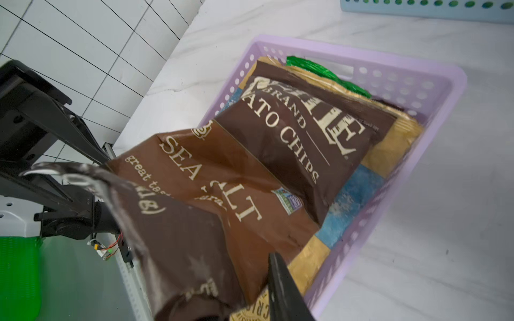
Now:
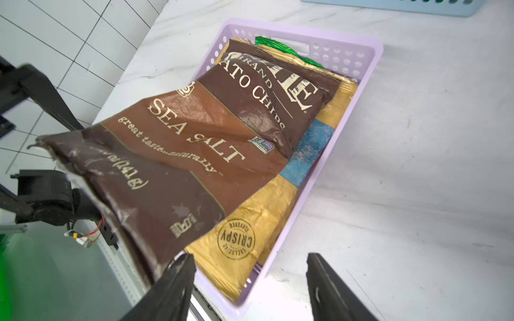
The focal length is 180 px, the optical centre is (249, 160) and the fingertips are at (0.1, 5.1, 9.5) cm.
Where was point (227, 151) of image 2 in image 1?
[242, 204]
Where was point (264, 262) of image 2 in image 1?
out of view
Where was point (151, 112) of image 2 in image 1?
[163, 150]
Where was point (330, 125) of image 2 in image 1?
[379, 173]
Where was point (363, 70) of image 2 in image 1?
[430, 105]
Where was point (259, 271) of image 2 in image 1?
out of view
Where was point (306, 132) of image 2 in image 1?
[346, 183]
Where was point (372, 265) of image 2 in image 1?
out of view
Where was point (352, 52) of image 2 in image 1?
[415, 80]
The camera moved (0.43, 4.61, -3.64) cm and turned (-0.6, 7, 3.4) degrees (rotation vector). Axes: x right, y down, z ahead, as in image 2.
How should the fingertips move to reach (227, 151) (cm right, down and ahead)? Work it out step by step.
In image 1: (242, 204)
Lens distortion: small
Without the rotation = (242, 204) rotated by (0.6, -7, -3.4) degrees = (222, 203)
Disparity in y = 203 - 151 = 52 px
Pixels from centre = 203 - 160 = 43 px
Depth = (focal length × move down - pixels from centre × move ahead) / disparity = (180 × 4.61 - 43 × (-3.64)) / 52 = (829.8 - (-156.52)) / 52 = 986.32 / 52 = 19.0 cm
Right of the camera = (x - centre x) × depth / focal length = (227 - 249) × 19.0 / 180 = -2.3 cm
Down from the camera = (y - centre y) × depth / focal length = (151 - 160) × 19.0 / 180 = -0.9 cm
Offset = (right, down, depth) - fingertips = (-2.3, -0.9, 19.0) - (0.1, 5.1, 9.5) = (-2.4, -6.0, 9.5) cm
Would the fingertips close on that exact spot? no
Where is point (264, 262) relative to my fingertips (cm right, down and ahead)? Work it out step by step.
In image 1: out of view, so can't triangulate
Depth ≈ 20.9 cm
Right of the camera ≈ 1.7 cm
Down from the camera ≈ 11.1 cm
Offset = (right, down, depth) - fingertips = (1.7, 11.1, 20.9) - (0.1, 5.1, 9.5) = (1.6, 6.0, 11.4) cm
Would the fingertips close on that exact spot? no
